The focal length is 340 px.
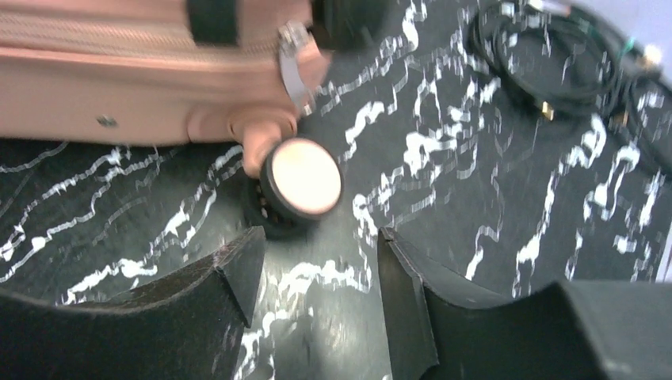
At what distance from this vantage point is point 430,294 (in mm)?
75

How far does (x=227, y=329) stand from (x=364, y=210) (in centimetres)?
17.8

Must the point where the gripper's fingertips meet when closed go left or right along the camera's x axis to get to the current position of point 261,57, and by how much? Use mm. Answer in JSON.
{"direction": "left", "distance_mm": 26}

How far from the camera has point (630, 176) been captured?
13.57 inches

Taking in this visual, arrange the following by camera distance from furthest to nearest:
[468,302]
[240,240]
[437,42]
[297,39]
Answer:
[437,42] → [297,39] → [240,240] → [468,302]

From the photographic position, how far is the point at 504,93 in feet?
1.147

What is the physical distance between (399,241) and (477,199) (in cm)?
19.8

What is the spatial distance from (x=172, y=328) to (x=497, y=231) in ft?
0.904

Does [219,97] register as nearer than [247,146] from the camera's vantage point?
Yes

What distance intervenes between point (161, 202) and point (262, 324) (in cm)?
10.8

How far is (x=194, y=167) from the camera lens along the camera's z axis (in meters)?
0.249

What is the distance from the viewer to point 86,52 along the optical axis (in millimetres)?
141

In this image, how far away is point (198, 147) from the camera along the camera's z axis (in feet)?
0.838

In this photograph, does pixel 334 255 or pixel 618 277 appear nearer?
pixel 334 255

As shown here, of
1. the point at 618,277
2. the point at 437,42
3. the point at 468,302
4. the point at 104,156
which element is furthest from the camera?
the point at 437,42

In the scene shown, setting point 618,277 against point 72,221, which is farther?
point 618,277

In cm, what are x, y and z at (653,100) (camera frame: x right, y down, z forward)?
(37.2, -10.9, 40.0)

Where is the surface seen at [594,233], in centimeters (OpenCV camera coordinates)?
(23.4, 3.6, 30.8)

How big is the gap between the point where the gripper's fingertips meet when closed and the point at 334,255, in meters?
0.102

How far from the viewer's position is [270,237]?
235 mm

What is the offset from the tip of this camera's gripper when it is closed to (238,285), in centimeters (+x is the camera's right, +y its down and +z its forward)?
(-2.3, 1.1, -4.1)

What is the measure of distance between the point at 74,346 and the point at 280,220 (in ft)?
0.549

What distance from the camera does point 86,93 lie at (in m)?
0.165

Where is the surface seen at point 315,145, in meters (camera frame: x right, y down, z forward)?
(-0.013, -0.031, 0.219)

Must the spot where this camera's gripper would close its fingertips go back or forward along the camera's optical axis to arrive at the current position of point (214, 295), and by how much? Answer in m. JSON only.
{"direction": "back", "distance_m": 0.062}

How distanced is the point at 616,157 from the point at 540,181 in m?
0.109

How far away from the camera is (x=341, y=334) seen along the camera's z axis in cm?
22.8
